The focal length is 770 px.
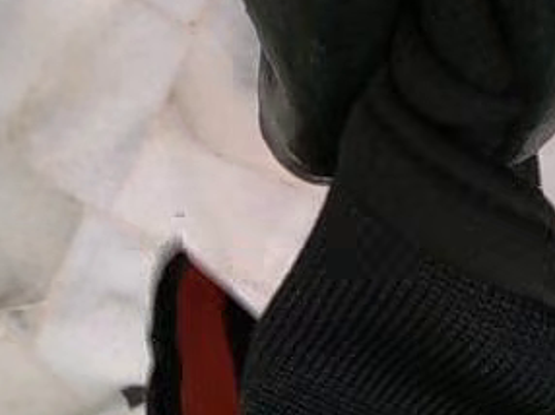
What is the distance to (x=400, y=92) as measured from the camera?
0.217 ft

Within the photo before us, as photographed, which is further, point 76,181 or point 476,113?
point 76,181

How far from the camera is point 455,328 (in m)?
0.062

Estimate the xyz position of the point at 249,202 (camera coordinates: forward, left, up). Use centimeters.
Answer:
(89.4, 3.0, 0.5)

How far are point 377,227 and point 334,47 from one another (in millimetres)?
16

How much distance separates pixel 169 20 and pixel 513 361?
82.0 centimetres

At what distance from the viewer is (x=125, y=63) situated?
0.875m

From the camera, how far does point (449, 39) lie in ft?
0.202

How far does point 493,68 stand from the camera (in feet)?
0.204

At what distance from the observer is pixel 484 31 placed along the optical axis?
6.1 centimetres

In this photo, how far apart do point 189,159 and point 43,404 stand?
0.434m

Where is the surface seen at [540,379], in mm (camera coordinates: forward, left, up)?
(61, -22, -14)

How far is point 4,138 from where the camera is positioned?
955 mm

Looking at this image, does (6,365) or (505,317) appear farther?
(6,365)

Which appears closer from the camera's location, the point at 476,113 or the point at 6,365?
the point at 476,113

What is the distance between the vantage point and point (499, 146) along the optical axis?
0.067 m

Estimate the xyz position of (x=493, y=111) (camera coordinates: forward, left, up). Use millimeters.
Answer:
(64, -18, 8)

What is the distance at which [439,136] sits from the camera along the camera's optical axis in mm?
65

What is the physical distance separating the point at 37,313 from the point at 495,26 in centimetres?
103.7
